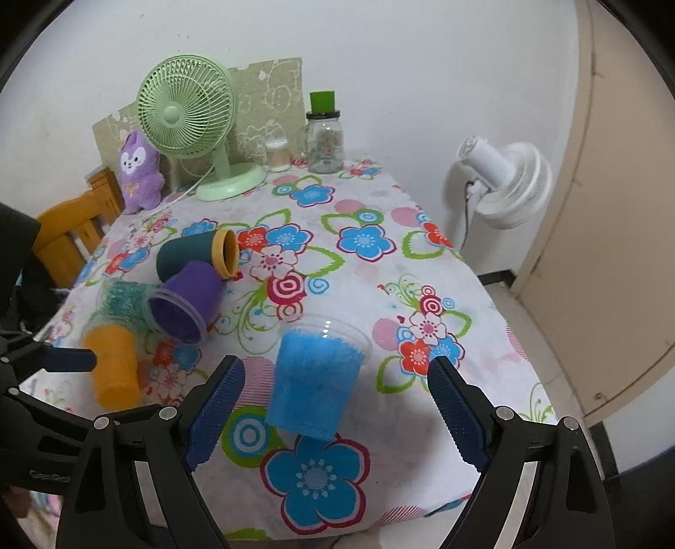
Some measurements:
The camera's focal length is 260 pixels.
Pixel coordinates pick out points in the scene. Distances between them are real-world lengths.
How long would a straight line from point (233,228) to point (463,322) be?

Roughly 37.0cm

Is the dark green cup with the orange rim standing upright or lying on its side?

It is lying on its side.

Compute the depth of point (233,228) in camera coordinates.

Roughly 40.4cm

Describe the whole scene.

A table with a bright floral cloth stands against pale walls, with several colourful cups grouped on its left side and a blue one near the front. Toward the back are a fan, a purple plush toy and jars, and another fan is on the right. Black gripper fingers reach in from the bottom of the view.

In this picture, how far from the camera is point (290,279)?

Roughly 31.4cm

